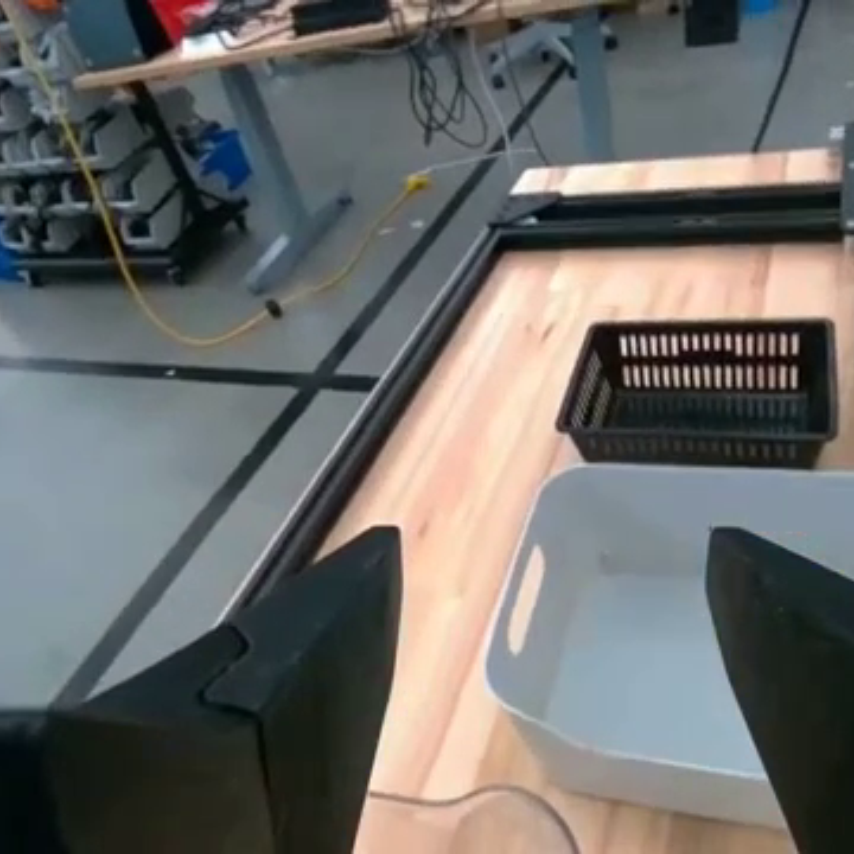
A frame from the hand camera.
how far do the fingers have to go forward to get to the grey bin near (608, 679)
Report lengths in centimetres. 22.3 cm.
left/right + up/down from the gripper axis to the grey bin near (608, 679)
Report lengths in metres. Right 0.048 m, then down 0.192 m.
